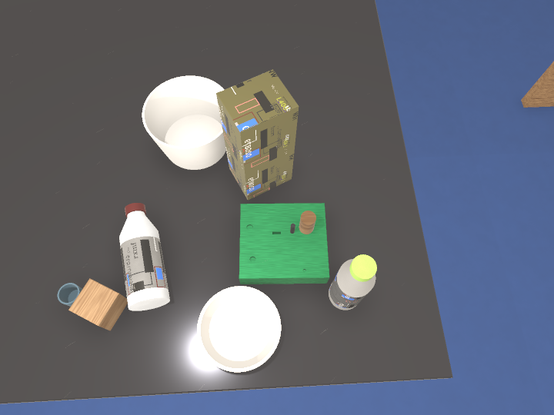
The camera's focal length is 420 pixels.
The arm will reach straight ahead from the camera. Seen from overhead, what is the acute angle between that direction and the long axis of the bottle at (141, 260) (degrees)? 17°
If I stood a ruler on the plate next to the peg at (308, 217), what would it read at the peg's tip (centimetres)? 3.8 centimeters
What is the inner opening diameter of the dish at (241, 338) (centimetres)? 10.8 centimeters
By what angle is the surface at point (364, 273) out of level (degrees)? 0°
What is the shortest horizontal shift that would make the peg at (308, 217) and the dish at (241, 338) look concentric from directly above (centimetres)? 17.4 centimeters
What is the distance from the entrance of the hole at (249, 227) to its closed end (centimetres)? 0.4 centimeters
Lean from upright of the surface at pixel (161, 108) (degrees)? 9°
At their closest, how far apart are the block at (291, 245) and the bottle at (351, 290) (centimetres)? 0.6 centimeters
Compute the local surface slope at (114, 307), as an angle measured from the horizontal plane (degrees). 89°
